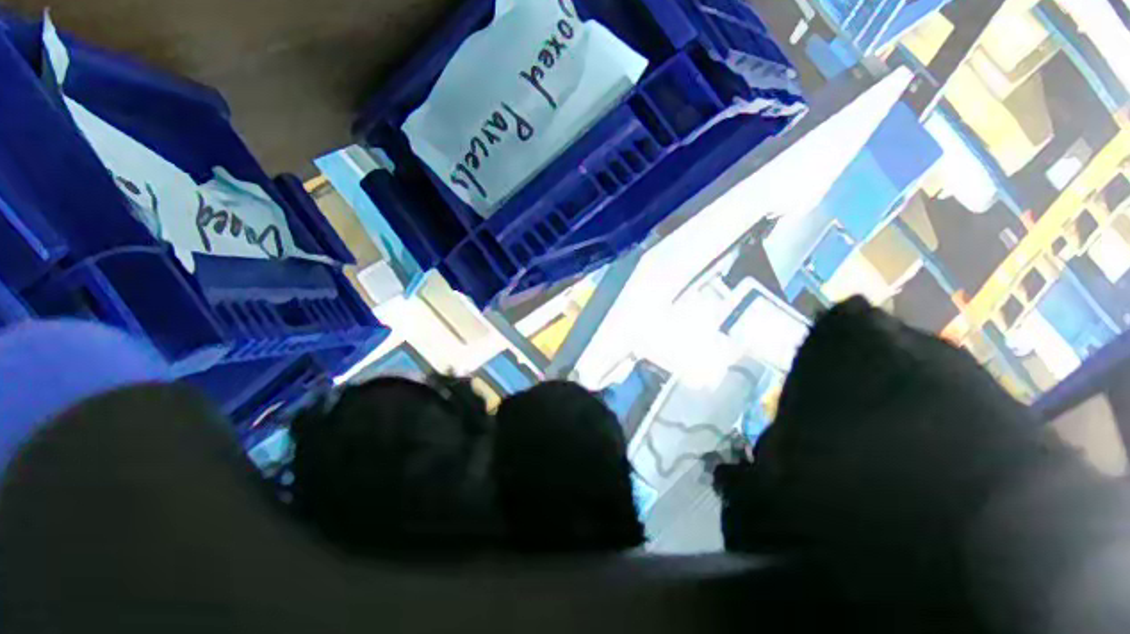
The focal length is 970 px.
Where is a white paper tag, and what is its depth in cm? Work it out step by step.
Pixel: (544, 66)
Edge pixels: (419, 159), (574, 12)
Apparent size = √((574 - 419)² + (159 - 12)²) = 214 px
Real size ≈ 12.3 cm
Depth = focal length × real size / apparent size = 970 × 12.3 / 214 = 55.8 cm
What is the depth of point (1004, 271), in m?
1.045
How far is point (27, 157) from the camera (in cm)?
28.1
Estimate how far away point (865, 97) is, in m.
1.037
